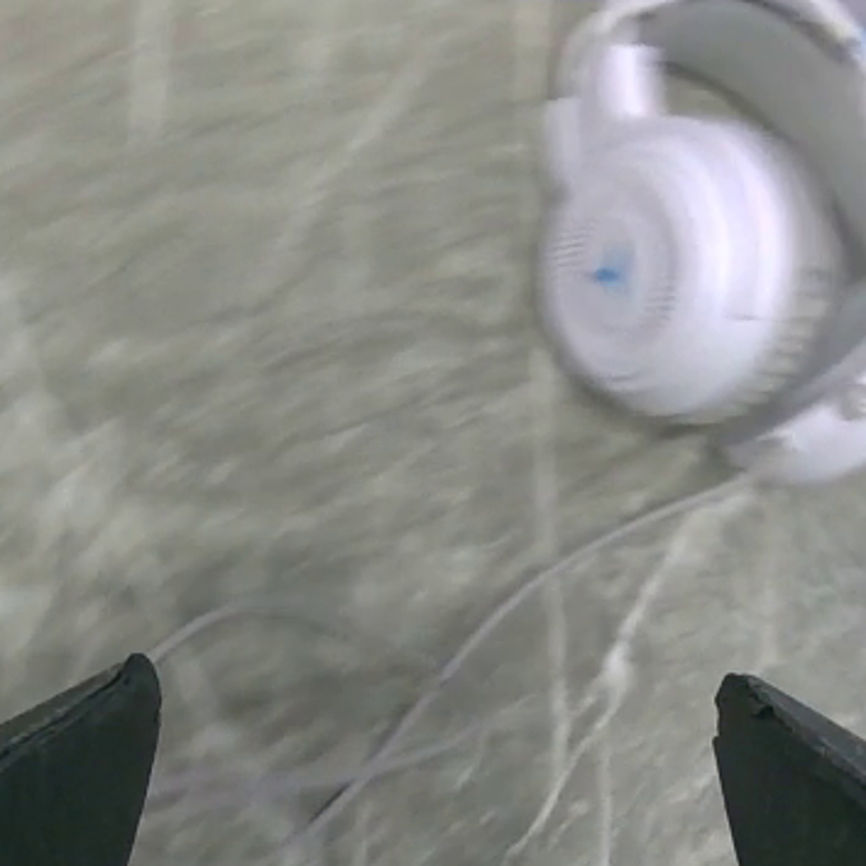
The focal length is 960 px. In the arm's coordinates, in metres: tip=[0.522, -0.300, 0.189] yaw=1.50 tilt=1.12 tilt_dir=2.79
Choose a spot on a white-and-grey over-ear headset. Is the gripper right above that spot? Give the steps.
White-and-grey over-ear headset: pixel (742, 282)
Where the gripper would land: (192, 707)
Gap right in the image ≈ 0.136 m
Gap up in the image ≈ 0.131 m
Image right, in the arm's axes = (cos(yaw), sin(yaw)) = (cos(1.50), sin(1.50)) = (0.071, 0.997)
Image up, in the arm's axes = (-sin(yaw), cos(yaw)) = (-0.997, 0.071)
Move = gap right * image right + gap up * image up = 0.136 * (0.071, 0.997) + 0.131 * (-0.997, 0.071) = (-0.121, 0.145) m
Target = tip + move = (0.522, -0.300) + (-0.121, 0.145) = (0.401, -0.155) m
Length of the move = sqrt((-0.121)^2 + 0.145^2) = 0.189 m
Lined up (within 0.02 m)? 0.189 >= 0.02, so no
